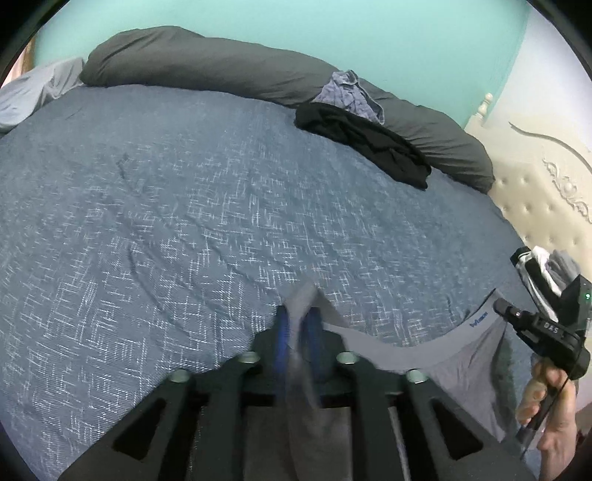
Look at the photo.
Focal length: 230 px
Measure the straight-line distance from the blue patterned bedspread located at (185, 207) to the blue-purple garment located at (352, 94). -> about 63.5 cm
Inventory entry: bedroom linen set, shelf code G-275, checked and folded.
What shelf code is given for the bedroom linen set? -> G-275
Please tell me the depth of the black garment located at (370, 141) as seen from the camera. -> about 51.1 cm
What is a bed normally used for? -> Sleeping or resting
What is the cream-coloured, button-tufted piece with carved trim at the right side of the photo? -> A headboard
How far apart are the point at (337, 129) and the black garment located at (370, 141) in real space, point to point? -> about 9.0 cm
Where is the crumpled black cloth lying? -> It is on the bed, next to the long grey bolster.
